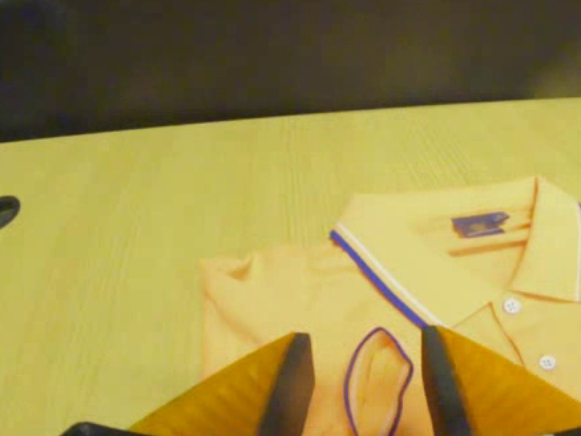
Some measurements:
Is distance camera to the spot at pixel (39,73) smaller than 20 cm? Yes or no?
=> no
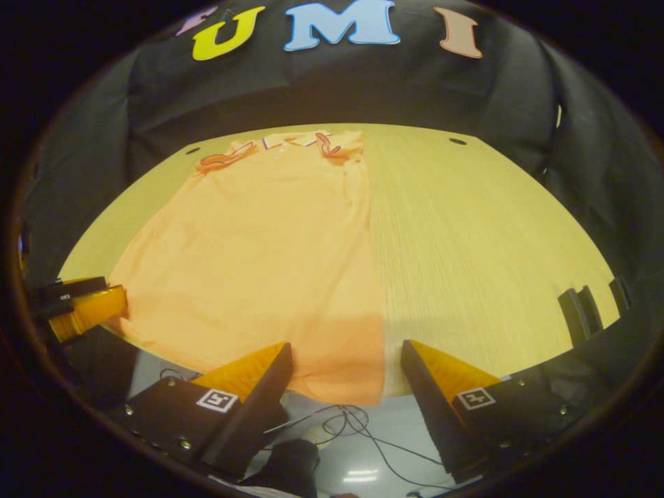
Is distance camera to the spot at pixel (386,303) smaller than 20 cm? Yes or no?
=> yes
